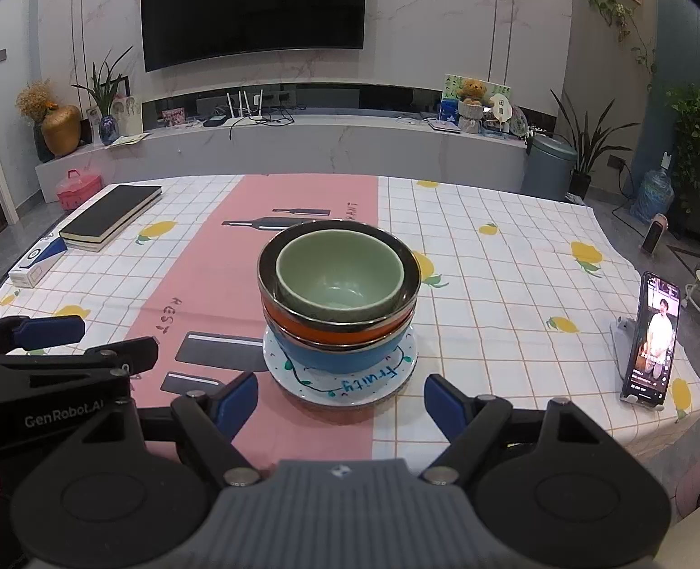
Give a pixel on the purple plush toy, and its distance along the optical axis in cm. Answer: Purple plush toy not visible
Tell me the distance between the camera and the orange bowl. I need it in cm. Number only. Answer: 21.7
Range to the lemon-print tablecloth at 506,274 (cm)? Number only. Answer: 42.5
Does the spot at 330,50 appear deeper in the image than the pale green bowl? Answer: Yes
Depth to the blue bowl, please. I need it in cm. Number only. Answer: 23.3
